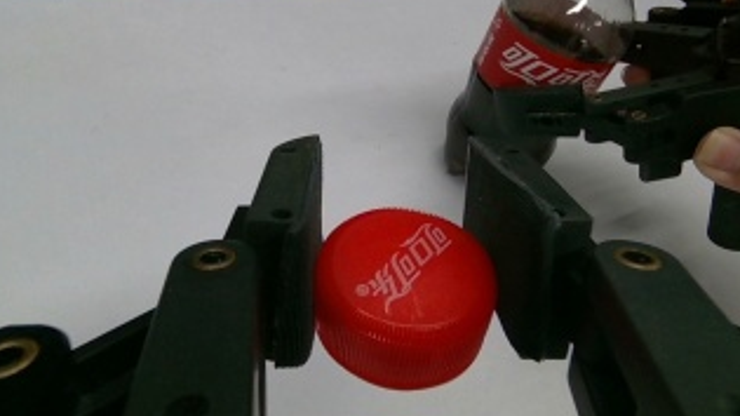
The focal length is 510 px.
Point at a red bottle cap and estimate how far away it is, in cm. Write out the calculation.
Position in the image: (405, 294)
Edges: (315, 298), (494, 298)
Size in the image = 494 - 315 = 179 px
Real size: about 2.9 cm
Depth = focal length * real size / size in the image = 510 * 2.9 / 179 = 8.3 cm
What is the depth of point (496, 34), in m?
0.24
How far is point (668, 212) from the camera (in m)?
0.33
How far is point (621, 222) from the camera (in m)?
0.32
